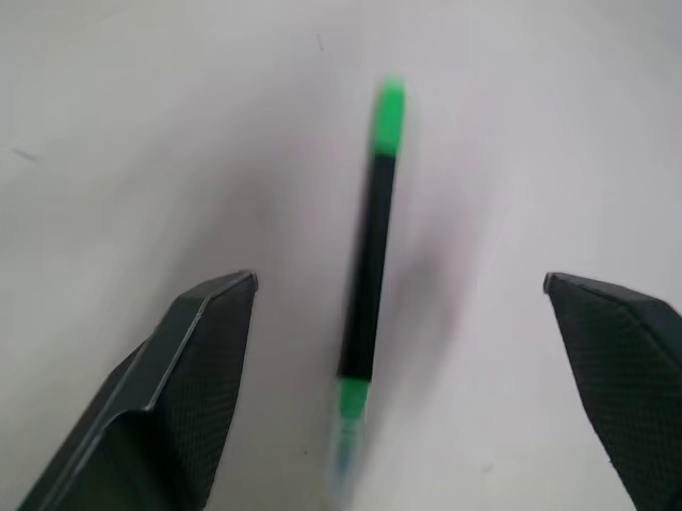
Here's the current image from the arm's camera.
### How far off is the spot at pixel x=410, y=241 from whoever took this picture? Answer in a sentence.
I'd estimate 17.1 cm.

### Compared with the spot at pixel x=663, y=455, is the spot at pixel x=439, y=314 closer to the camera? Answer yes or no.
No.

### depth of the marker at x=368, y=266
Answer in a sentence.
I'd say 16.4 cm.

